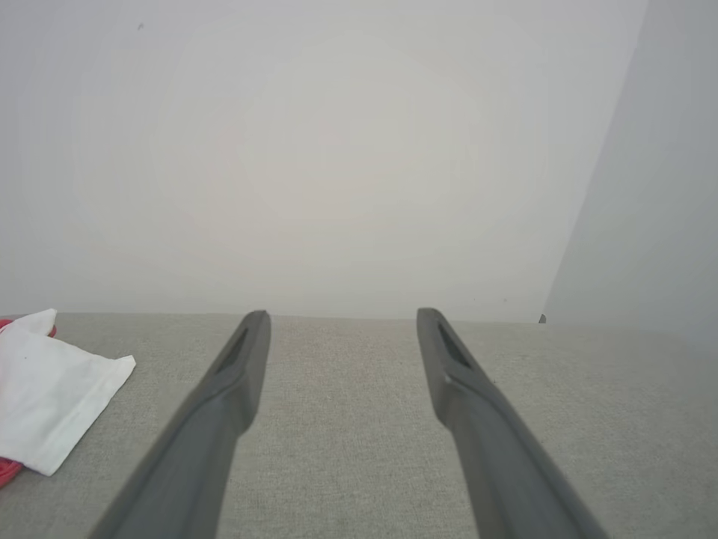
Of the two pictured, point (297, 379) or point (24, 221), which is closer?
point (297, 379)

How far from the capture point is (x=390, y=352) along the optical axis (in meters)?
0.363

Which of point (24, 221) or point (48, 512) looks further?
point (24, 221)

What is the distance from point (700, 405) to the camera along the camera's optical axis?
1.099 feet

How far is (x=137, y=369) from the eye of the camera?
31.7cm

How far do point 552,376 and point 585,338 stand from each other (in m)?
0.103

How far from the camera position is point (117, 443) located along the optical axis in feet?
0.812

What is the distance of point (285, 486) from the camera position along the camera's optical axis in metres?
0.231

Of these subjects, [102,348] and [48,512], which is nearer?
[48,512]

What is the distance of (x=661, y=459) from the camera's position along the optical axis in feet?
0.905

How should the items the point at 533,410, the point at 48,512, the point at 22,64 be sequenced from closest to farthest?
the point at 48,512
the point at 533,410
the point at 22,64

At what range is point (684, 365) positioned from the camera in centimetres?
39.0

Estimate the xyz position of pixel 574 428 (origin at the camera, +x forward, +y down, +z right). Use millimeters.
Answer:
(295, 127, 172)

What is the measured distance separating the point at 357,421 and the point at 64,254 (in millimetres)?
510

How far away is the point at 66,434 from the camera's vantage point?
0.249m

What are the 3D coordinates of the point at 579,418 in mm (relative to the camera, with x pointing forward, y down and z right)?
(304, 123, 181)

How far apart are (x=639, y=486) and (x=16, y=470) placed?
0.419 metres

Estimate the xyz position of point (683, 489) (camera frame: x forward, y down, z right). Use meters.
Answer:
(0.255, 0.156, 0.230)

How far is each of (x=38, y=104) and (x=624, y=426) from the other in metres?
0.727

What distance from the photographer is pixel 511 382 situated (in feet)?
1.117

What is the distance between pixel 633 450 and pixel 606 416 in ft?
0.106

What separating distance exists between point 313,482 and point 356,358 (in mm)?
127

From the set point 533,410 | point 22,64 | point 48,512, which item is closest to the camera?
point 48,512
